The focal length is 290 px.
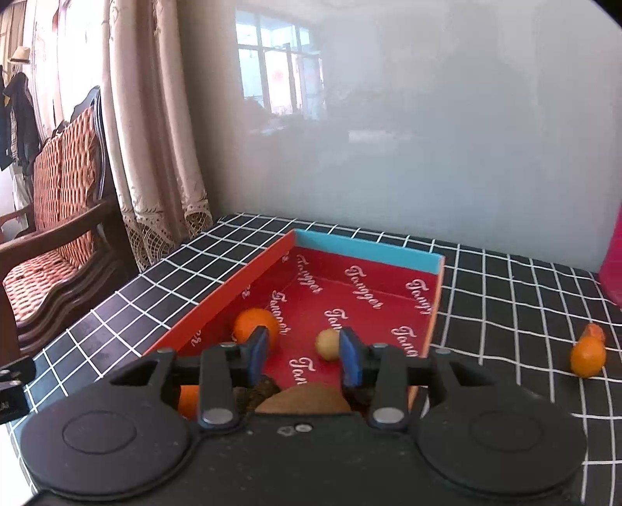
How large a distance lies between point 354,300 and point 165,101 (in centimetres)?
51.6

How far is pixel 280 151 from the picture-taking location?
48.9cm

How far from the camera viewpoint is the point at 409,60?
0.313 meters

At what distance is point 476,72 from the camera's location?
0.274m

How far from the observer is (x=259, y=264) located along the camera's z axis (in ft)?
0.909

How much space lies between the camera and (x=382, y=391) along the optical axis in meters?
0.066

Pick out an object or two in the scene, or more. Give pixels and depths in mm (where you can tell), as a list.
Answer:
- orange (255, 325)
- small yellow-brown fruit (327, 345): 227 mm
- glossy wall (389, 136): 386 mm
- pink thermos (612, 265)
- red box (389, 300): 291 mm
- kiwi (303, 401): 154 mm

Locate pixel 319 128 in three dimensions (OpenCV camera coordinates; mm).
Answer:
(24, -220, 434)

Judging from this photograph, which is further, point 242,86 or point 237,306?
point 242,86

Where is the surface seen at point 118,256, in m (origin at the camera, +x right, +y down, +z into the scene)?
(-0.484, -0.020, 0.643)

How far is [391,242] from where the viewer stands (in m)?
0.400

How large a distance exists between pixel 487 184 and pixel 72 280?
0.903 meters

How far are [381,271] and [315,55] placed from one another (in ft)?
1.157

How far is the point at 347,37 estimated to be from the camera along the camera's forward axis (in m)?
0.334

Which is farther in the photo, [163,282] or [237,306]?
[163,282]

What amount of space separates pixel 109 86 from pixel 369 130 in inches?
20.70

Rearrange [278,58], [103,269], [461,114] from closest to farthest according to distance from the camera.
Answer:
[461,114] < [278,58] < [103,269]

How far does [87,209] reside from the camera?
540 millimetres
